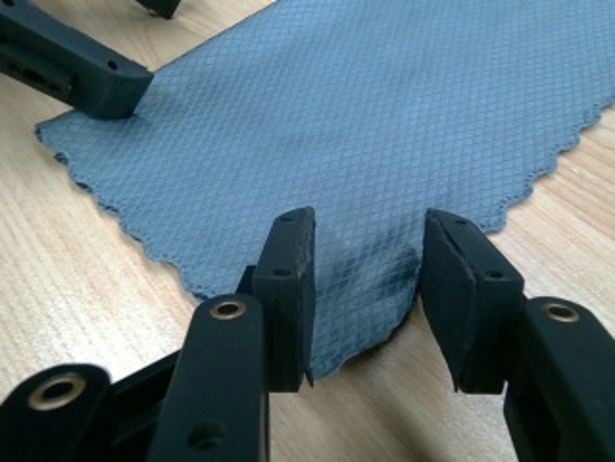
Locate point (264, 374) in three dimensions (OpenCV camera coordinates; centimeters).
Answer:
(-0.6, 1.9, 5.7)

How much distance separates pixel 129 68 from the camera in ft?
0.425

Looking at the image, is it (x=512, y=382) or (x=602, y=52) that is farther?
(x=602, y=52)

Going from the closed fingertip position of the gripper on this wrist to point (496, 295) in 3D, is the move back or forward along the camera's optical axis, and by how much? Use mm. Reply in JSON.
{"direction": "back", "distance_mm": 47}

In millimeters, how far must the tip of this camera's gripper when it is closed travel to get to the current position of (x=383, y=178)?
28

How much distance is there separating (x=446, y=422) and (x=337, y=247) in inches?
1.88

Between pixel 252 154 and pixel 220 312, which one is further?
pixel 252 154

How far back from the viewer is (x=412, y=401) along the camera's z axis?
0.096 meters

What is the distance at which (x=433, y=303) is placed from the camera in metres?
0.087

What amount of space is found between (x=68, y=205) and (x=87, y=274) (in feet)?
0.087

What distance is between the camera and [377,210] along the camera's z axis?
0.365 ft

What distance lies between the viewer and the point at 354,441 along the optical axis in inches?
3.65

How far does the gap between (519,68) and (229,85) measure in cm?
10.5

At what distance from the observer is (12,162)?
0.143 metres

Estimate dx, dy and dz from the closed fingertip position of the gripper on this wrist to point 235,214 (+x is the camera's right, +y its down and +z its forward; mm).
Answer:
(-36, -11, 3)

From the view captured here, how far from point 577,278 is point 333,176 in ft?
0.241

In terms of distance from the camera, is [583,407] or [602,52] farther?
[602,52]

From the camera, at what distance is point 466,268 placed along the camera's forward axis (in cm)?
7.0

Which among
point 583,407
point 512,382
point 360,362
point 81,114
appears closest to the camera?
point 583,407

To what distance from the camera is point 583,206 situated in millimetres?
117

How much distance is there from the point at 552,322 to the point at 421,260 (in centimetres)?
4.3

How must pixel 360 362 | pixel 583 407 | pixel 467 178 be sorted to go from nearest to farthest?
pixel 583 407 < pixel 360 362 < pixel 467 178

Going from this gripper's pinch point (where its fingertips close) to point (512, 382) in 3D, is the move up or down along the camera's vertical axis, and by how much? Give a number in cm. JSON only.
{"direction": "down", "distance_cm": 1.8}

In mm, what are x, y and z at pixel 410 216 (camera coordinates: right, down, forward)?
(27, -4, 108)

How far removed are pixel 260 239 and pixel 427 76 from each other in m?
0.090

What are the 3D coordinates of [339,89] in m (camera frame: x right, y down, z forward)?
(0.011, -0.050, 0.148)

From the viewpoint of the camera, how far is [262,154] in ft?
0.445
